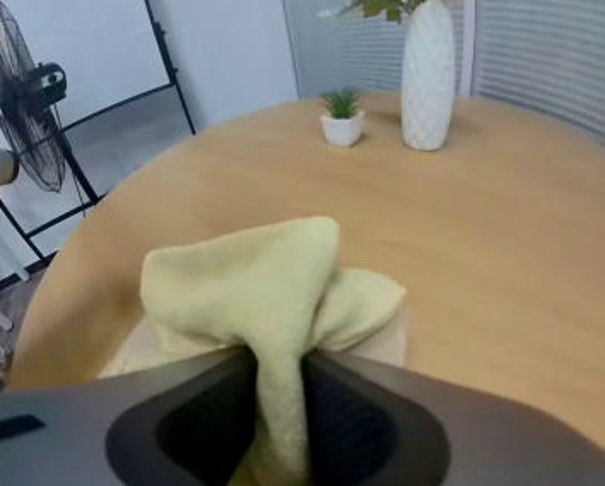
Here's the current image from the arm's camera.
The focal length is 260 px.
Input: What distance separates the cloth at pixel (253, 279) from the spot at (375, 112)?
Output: About 52.3 centimetres apart.
